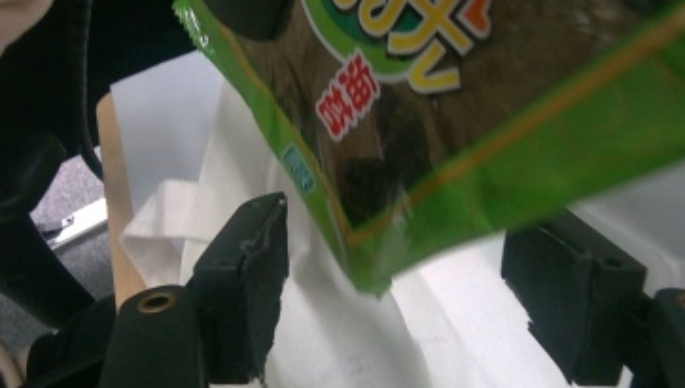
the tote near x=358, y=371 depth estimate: 162 mm.
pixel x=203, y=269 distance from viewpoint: 94 mm.
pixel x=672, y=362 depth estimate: 71 mm.
